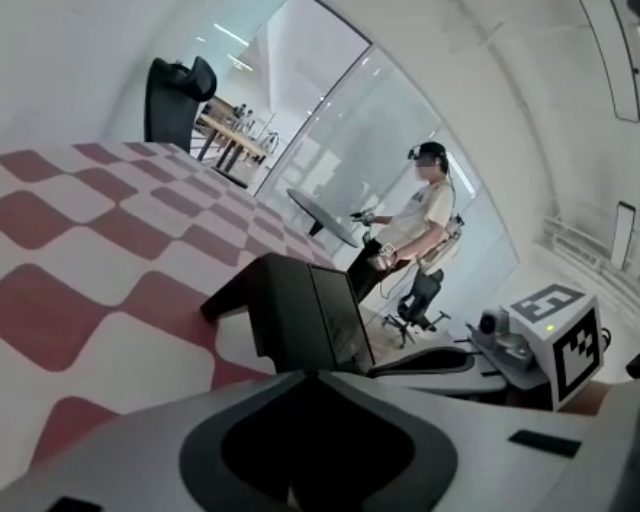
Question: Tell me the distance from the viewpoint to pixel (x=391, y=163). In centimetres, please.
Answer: Relative to the camera, pixel (x=391, y=163) sits at a depth of 222.0 cm.

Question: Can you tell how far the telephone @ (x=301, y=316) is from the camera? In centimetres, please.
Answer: The range from the camera to the telephone @ (x=301, y=316) is 14.2 cm.

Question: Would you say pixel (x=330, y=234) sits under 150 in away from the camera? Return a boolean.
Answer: true

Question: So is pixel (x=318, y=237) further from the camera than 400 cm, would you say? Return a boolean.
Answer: false

